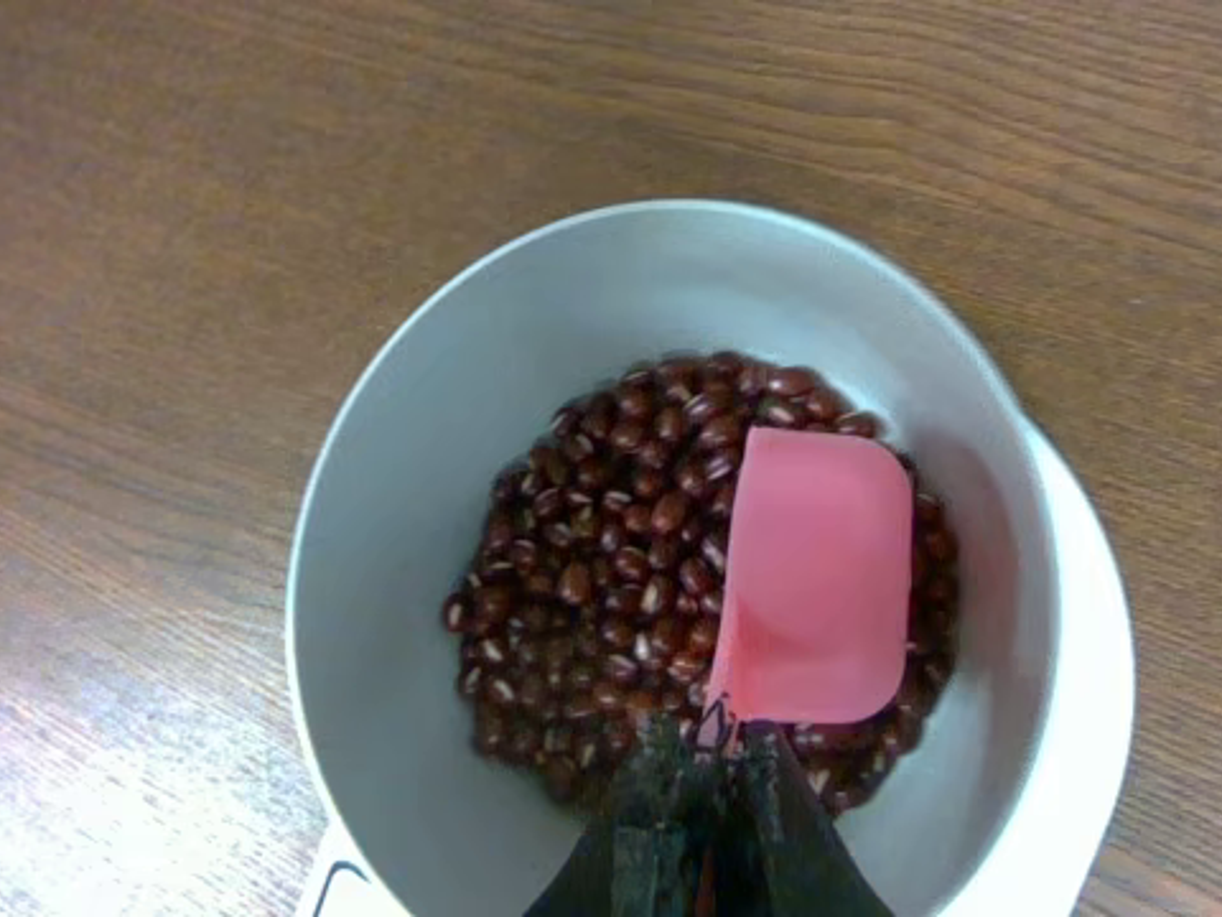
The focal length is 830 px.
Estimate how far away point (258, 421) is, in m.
0.25
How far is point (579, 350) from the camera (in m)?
0.16
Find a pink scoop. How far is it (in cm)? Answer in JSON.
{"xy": [815, 594], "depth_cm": 10.9}
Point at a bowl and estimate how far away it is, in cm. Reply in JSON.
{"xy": [650, 278], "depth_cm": 14.5}
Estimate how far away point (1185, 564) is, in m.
0.18
